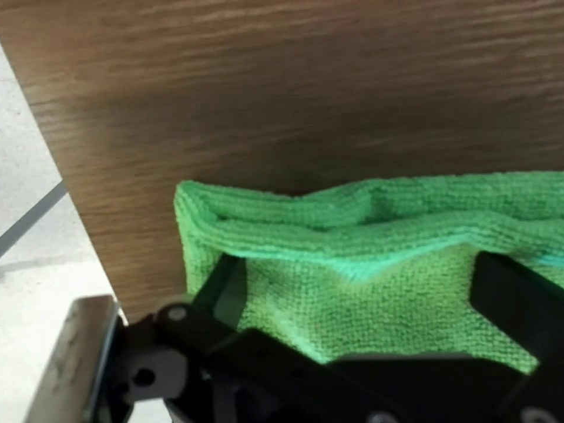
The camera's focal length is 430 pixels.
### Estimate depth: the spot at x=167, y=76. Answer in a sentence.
Looking through the camera, the spot at x=167, y=76 is about 4.9in away.

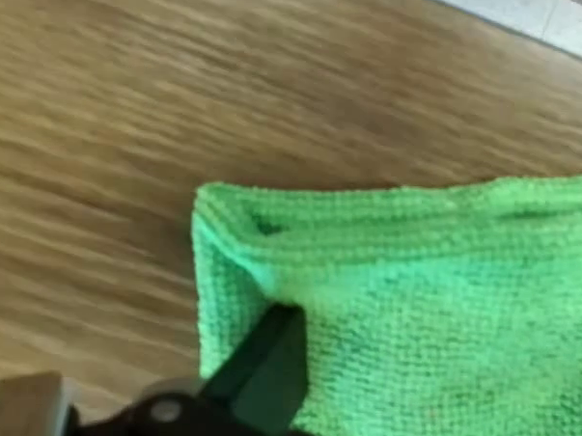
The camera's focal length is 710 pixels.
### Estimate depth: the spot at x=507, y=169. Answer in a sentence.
Looking through the camera, the spot at x=507, y=169 is about 5.7in away.

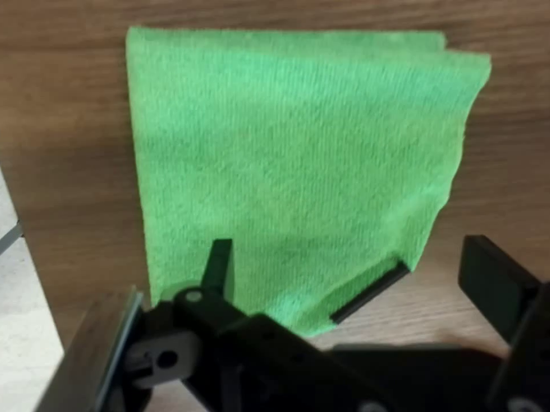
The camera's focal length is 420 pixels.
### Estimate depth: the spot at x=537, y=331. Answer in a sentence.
Looking through the camera, the spot at x=537, y=331 is about 3.6in away.

